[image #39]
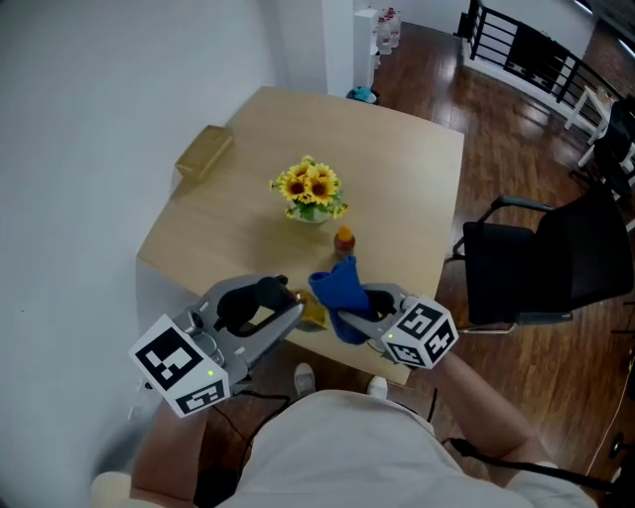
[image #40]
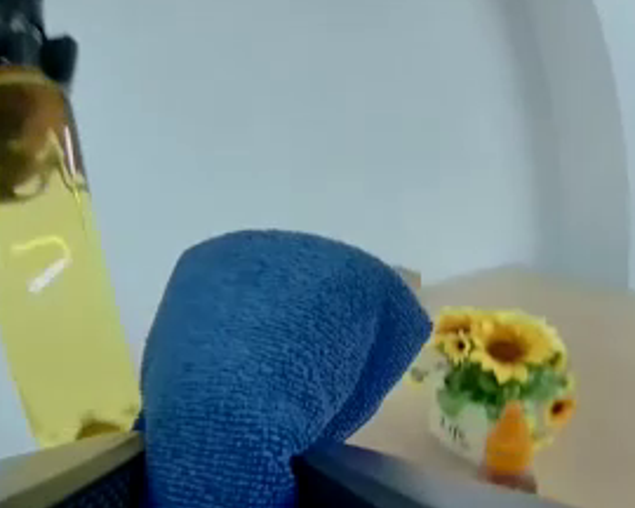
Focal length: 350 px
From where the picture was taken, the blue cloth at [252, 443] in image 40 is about 6.9 cm away.
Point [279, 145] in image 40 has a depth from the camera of 85.7 cm.
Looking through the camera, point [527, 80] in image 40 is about 108.8 cm away.
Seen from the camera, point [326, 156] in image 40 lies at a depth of 90.1 cm.
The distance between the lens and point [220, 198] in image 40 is 82.6 cm.
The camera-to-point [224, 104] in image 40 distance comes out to 80.2 cm.
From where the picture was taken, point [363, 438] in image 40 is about 45.5 cm away.
